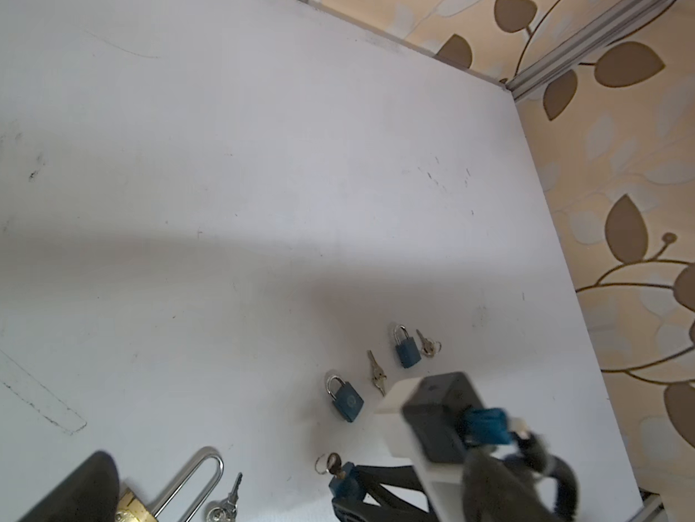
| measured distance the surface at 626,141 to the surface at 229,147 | 28.0 in |
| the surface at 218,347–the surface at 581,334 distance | 24.6 in |
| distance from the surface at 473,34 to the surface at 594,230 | 15.7 in |
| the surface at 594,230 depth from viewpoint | 30.2 in |
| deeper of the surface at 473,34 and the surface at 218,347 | the surface at 473,34 |
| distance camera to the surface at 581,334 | 27.0 in |
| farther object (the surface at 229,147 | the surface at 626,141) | the surface at 626,141 |
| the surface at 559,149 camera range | 32.0 in |
